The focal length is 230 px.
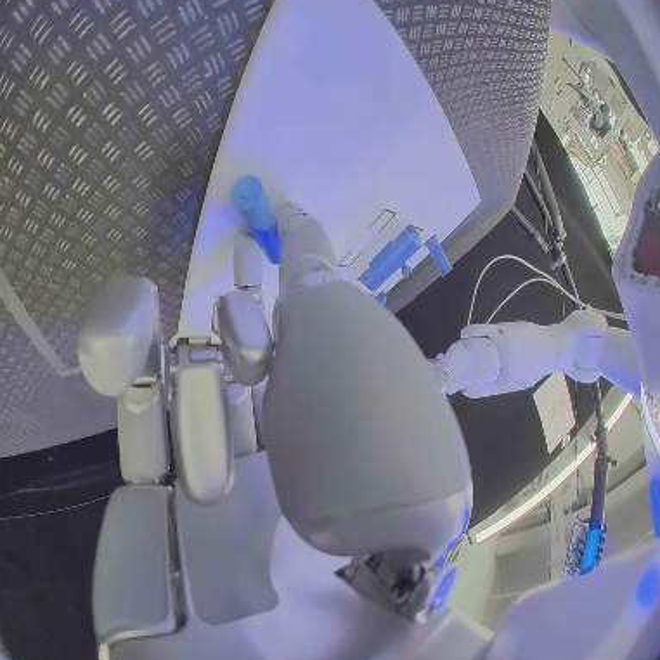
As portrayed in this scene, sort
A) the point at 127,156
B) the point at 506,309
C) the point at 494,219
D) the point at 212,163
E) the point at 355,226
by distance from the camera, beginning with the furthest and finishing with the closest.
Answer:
the point at 506,309 > the point at 494,219 > the point at 355,226 > the point at 212,163 > the point at 127,156

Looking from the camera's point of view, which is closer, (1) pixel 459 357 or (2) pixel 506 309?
(1) pixel 459 357

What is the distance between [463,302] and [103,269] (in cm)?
95.8

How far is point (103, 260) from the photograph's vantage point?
2.90 inches

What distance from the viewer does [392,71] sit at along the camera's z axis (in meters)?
0.078

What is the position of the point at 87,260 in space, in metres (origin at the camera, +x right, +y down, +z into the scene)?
(-0.109, -0.024, 0.067)

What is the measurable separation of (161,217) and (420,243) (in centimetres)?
18.8

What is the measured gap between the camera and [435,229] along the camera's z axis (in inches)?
11.24

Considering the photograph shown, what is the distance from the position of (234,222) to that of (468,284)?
0.879 metres

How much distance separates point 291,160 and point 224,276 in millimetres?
71

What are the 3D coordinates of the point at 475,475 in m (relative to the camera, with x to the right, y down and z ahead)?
(0.730, 0.575, 0.977)

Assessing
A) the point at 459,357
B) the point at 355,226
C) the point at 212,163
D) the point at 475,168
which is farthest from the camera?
the point at 459,357

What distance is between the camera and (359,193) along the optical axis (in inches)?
5.50

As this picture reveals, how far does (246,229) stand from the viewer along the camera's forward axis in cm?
11.3

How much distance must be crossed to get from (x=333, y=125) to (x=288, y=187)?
3.3cm

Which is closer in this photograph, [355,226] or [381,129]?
[381,129]

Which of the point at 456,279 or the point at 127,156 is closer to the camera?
the point at 127,156

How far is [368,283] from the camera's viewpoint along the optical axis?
0.701 feet

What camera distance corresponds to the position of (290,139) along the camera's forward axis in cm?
8.4

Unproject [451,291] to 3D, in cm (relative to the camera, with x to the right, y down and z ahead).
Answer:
(46.5, -10.9, 83.4)

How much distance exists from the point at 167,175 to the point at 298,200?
0.222 feet

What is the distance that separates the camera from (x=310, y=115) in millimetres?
80

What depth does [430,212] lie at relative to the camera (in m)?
0.228
